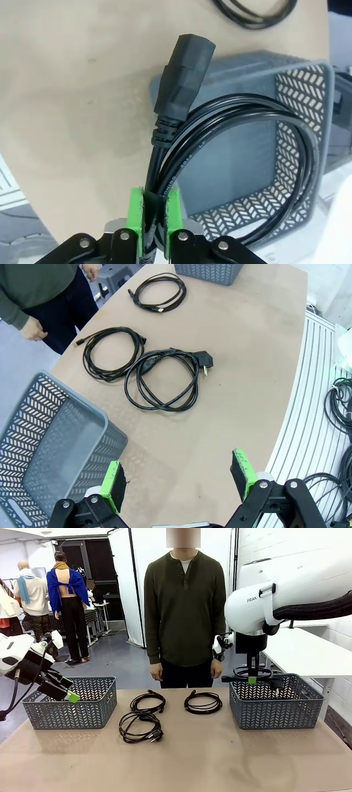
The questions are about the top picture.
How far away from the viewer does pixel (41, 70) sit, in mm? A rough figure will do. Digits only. 295
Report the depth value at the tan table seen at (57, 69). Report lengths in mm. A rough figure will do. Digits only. 301
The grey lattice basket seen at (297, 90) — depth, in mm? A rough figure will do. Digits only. 338
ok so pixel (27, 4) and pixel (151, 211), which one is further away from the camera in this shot pixel (27, 4)
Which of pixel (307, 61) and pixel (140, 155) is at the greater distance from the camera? pixel (140, 155)
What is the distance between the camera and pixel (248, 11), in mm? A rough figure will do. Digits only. 315
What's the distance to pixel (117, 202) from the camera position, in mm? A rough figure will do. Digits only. 416
